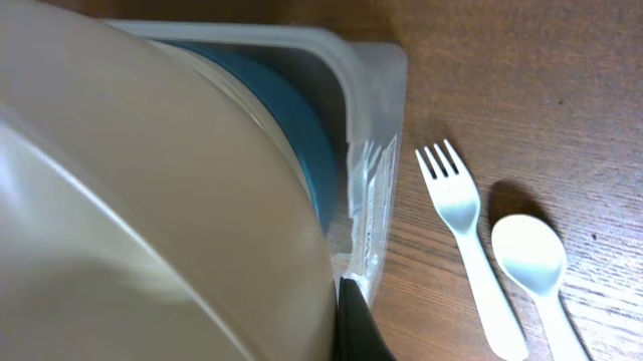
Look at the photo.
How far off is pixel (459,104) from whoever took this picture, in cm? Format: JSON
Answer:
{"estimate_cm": 17.1}
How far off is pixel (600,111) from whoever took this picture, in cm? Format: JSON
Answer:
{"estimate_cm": 14.5}
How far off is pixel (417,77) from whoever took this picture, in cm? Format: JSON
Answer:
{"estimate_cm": 17.5}
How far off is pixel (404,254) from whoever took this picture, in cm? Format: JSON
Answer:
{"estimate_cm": 22.6}
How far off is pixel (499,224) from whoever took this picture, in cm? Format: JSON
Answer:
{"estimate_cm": 17.5}
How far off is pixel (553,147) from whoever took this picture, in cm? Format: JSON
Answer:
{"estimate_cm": 15.9}
